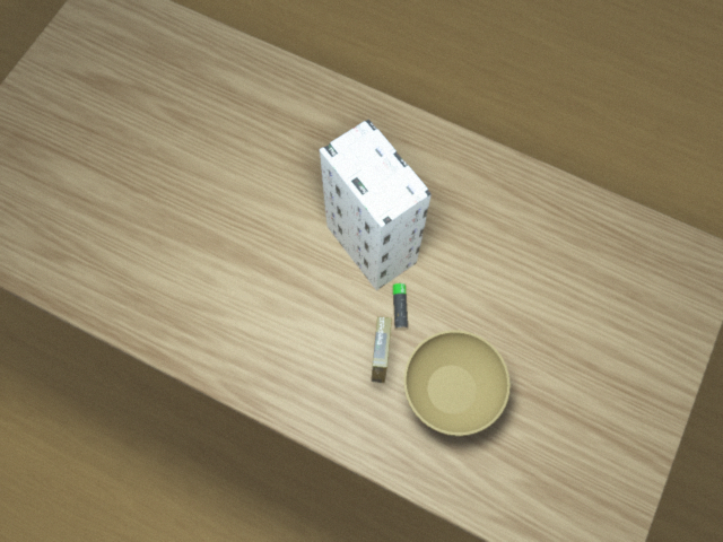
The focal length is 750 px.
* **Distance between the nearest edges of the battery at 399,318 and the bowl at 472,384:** 49 millimeters
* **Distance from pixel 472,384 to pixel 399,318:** 146 millimeters
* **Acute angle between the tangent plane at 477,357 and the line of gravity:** 38 degrees
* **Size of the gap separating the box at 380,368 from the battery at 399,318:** 13 millimeters
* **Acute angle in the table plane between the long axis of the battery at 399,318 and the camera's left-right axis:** 88 degrees
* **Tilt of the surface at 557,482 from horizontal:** 0 degrees
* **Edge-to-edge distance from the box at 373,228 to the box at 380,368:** 72 millimeters
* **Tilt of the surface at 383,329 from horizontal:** 0 degrees
